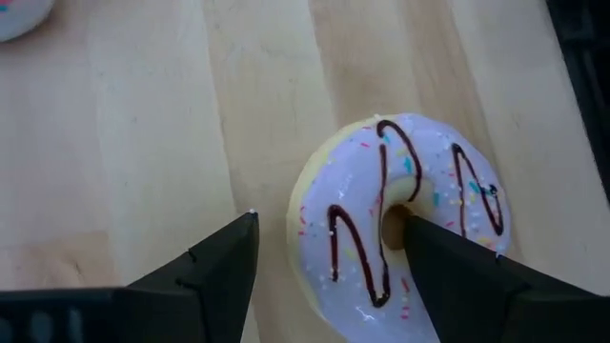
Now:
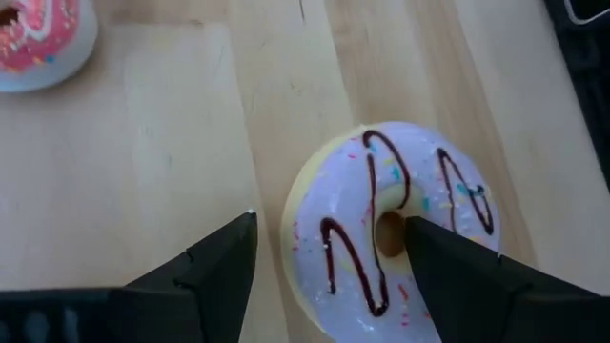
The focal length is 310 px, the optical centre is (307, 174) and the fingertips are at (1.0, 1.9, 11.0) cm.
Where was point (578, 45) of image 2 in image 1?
[571, 18]
